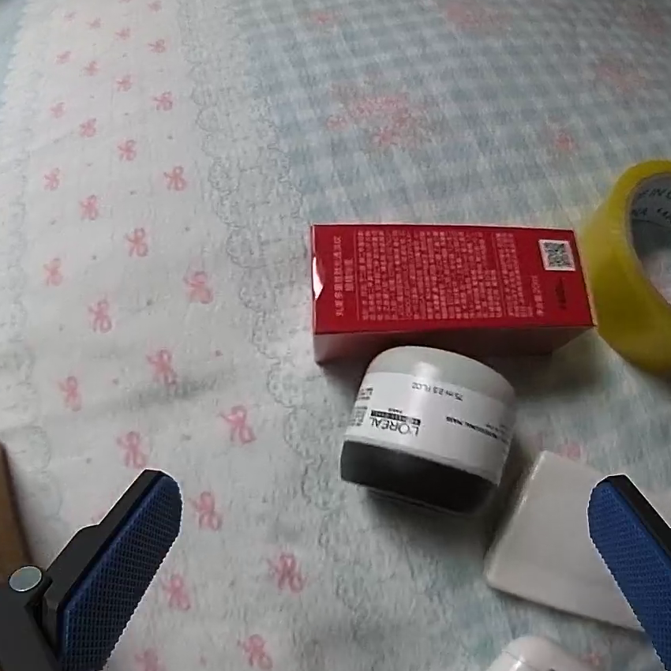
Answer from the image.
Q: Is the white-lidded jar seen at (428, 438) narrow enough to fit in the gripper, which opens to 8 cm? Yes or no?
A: yes
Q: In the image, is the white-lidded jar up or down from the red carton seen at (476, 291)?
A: down
